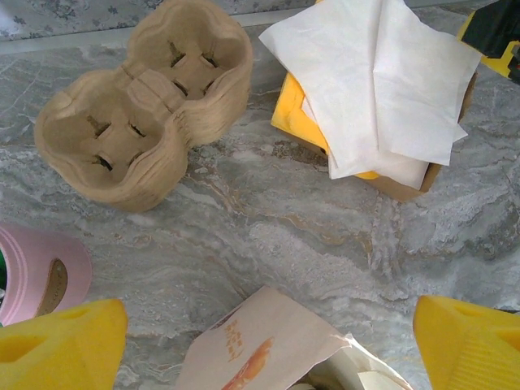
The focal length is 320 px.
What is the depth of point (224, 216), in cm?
41.1
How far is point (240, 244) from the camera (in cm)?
40.7
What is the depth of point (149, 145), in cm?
31.8
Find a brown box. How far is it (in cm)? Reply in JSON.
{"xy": [406, 189], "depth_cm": 40.4}
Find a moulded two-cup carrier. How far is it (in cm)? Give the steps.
Pixel: (142, 110)
Endpoints: (71, 185), (235, 20)
Apparent size = sqrt((235 - 71)^2 + (185 - 20)^2) = 233 px
Physical size: about 21.4 cm
Depth = focal length * physical size / apparent size = 320 * 21.4 / 233 = 29.4 cm
